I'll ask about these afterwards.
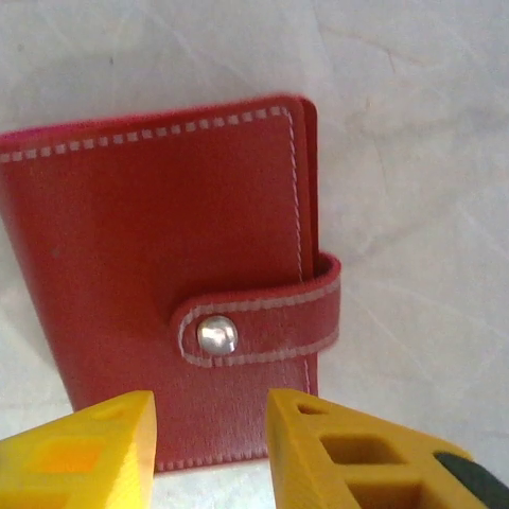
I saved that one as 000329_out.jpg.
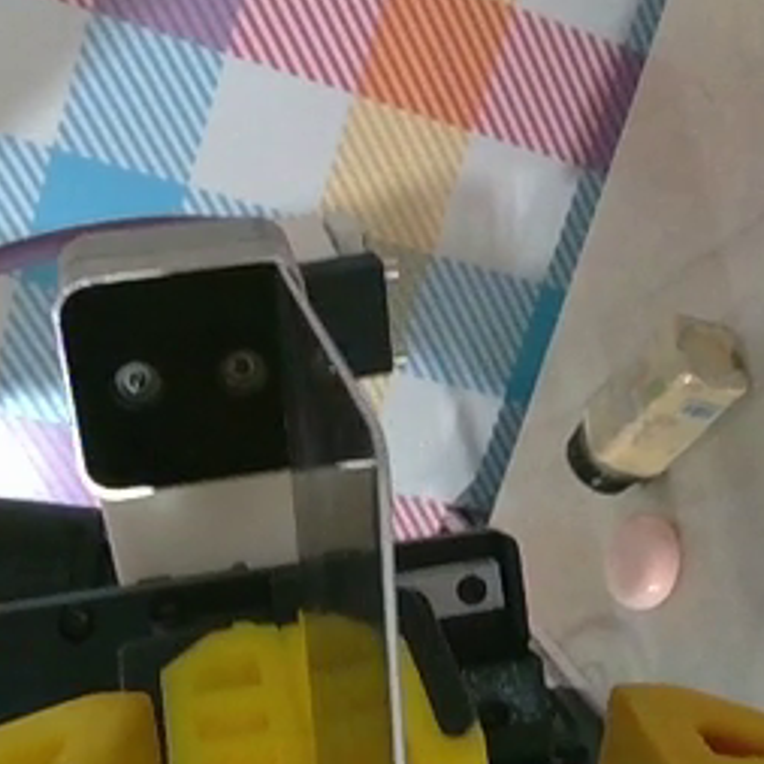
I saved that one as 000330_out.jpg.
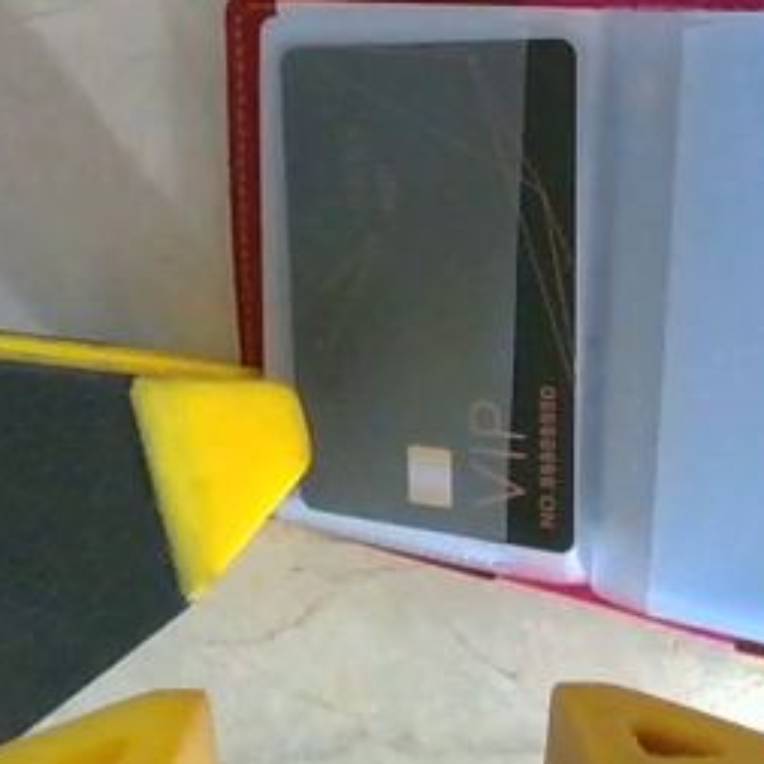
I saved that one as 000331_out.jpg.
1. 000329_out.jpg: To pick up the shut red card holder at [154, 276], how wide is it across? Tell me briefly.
The real width of the shut red card holder at [154, 276] is roughly 8 cm.
